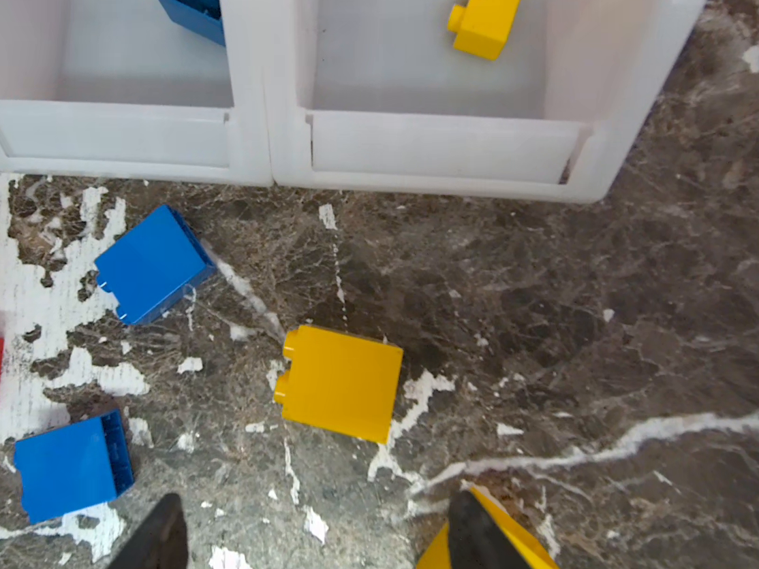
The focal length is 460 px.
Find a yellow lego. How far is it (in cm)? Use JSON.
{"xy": [338, 385], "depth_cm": 16.4}
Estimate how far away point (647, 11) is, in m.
0.127
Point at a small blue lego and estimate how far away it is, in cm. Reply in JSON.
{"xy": [156, 263], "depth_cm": 19.2}
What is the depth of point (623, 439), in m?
0.184
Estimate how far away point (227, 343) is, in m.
0.202
